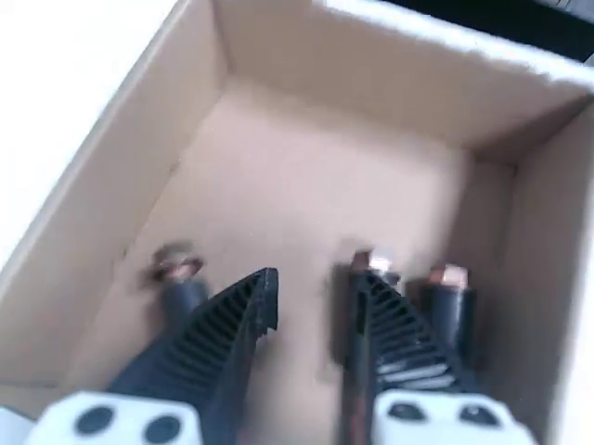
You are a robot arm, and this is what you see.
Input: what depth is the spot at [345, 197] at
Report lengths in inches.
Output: Roughly 7.3in from the viewpoint.
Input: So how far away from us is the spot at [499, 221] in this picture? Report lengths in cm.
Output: 18.0cm, roughly.
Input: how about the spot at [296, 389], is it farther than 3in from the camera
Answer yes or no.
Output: yes
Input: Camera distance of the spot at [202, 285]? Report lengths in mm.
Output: About 161mm from the camera.
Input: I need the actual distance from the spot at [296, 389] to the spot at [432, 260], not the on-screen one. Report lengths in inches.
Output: Around 2.9in, point to point.
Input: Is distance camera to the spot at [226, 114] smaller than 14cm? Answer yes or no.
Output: no
